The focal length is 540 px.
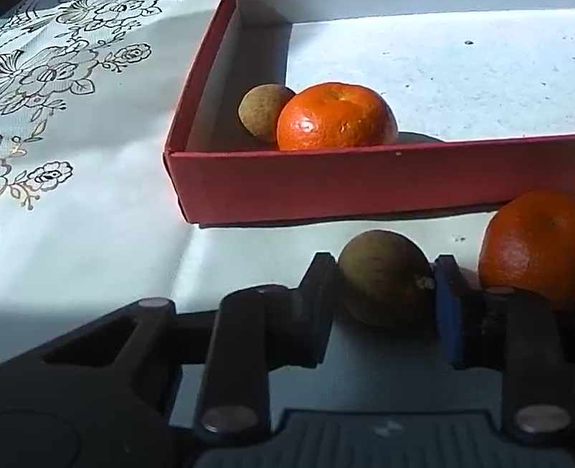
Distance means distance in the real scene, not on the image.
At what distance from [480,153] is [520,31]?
6.78 inches

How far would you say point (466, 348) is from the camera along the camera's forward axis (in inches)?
3.84

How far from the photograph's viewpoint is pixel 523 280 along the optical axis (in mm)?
137

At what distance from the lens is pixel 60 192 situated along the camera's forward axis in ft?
0.77

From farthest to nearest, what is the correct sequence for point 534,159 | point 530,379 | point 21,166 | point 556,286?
point 21,166 > point 534,159 > point 556,286 > point 530,379

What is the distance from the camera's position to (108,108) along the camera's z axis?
11.10 inches

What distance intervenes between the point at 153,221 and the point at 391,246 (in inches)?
4.12

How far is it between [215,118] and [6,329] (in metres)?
0.14

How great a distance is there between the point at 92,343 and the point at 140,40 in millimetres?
296

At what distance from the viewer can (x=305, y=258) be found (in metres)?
0.19

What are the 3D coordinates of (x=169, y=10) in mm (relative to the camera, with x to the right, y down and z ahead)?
(-96, -166, 380)

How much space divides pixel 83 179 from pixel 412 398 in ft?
0.57

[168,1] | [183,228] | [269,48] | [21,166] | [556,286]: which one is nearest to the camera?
[556,286]

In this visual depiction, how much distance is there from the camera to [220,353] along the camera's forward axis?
0.09 m

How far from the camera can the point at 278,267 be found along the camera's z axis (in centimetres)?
19.0

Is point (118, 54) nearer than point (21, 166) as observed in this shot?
No

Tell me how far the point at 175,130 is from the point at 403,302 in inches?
4.15

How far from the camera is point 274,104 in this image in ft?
0.73

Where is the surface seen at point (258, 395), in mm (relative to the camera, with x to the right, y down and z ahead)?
(-5, 23, 75)

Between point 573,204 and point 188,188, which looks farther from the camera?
point 188,188

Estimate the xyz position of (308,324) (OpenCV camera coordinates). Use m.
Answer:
(0.004, 0.018, 0.103)

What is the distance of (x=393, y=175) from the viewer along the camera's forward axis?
18.2 cm

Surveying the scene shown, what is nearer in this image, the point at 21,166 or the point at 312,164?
the point at 312,164
